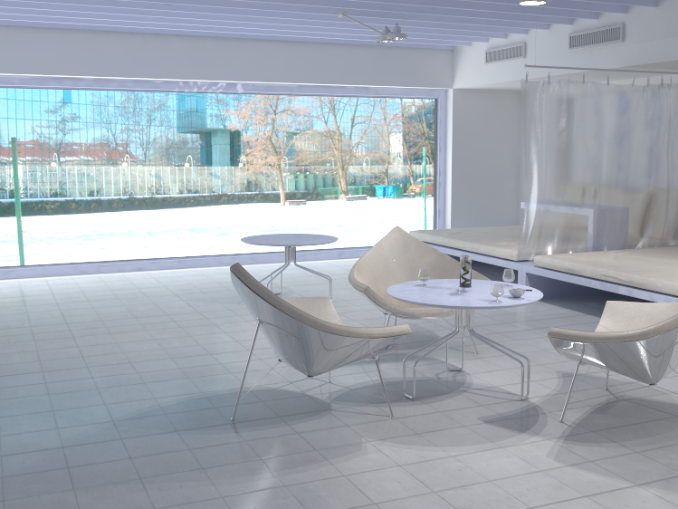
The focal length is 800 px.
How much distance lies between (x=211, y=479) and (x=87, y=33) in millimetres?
5947

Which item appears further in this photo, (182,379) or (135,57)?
(135,57)

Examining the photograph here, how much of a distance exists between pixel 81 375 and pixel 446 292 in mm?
2134

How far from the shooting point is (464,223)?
9895mm

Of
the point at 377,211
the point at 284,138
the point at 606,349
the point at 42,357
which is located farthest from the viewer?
the point at 377,211

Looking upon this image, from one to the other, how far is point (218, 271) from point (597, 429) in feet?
17.7

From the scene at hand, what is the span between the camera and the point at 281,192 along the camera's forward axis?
10760mm

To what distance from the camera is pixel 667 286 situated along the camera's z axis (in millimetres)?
5422

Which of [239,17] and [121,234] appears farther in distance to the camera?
[121,234]

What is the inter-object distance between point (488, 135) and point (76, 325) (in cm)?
583

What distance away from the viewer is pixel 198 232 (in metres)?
10.4

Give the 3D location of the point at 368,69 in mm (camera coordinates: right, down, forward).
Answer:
(341, -2113, 9127)

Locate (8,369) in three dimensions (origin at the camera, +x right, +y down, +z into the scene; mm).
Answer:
(-1952, 676, 4741)

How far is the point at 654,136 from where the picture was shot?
729cm

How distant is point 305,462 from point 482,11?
5.11 metres

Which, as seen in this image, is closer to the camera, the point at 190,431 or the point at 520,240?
the point at 190,431

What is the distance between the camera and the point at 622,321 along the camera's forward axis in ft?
14.0

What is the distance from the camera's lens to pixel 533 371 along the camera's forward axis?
15.4 ft

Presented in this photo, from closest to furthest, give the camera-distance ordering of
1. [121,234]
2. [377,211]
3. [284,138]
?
1. [121,234]
2. [284,138]
3. [377,211]

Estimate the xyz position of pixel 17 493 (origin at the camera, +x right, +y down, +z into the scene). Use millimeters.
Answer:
(-1216, 902, 3044)

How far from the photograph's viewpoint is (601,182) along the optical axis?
7055 mm

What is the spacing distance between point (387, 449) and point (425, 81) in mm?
6664

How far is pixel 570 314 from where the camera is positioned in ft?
20.6
